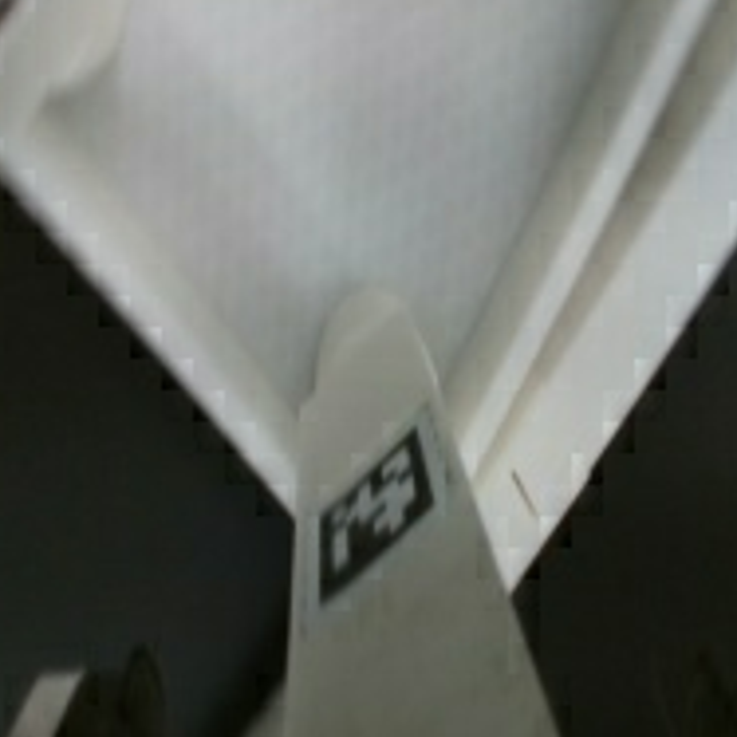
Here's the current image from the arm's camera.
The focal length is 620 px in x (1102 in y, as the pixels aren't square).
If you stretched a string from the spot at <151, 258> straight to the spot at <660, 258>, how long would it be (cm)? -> 13.6 cm.
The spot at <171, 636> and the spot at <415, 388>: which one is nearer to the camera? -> The spot at <415, 388>.
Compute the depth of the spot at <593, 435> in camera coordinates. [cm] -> 17.2 cm.
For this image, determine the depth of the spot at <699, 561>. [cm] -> 21.7 cm.
